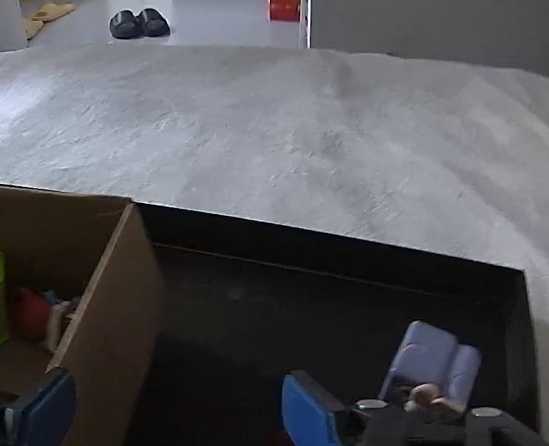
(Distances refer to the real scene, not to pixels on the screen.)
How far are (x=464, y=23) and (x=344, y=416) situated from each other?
166.6 cm

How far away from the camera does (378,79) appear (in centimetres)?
62.8

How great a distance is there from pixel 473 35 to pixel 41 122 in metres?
1.417

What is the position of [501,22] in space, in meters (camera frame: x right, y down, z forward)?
(0.736, -0.626, 1.476)

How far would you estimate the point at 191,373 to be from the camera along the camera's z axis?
0.292 meters

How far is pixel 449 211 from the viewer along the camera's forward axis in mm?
432

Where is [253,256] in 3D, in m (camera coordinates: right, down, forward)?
(-0.014, 0.022, 0.361)

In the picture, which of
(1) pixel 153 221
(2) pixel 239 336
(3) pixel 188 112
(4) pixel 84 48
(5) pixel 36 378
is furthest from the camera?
(4) pixel 84 48

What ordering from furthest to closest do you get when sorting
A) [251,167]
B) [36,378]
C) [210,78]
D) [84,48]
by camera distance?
[84,48] > [210,78] > [251,167] > [36,378]

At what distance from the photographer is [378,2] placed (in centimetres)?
150.3

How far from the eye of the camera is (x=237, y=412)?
274 millimetres

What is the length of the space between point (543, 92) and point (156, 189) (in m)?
0.508

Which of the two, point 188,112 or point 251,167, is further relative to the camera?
point 188,112

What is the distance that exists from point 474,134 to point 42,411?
523 millimetres

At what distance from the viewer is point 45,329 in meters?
0.274

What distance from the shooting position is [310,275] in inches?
14.02

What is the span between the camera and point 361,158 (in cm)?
49.2

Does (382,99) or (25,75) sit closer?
(382,99)

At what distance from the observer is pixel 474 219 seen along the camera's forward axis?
16.73 inches

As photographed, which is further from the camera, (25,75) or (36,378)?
(25,75)

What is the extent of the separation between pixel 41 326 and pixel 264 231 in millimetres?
154

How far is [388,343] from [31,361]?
0.215 metres

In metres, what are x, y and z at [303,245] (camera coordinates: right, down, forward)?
(0.019, 0.014, 0.348)
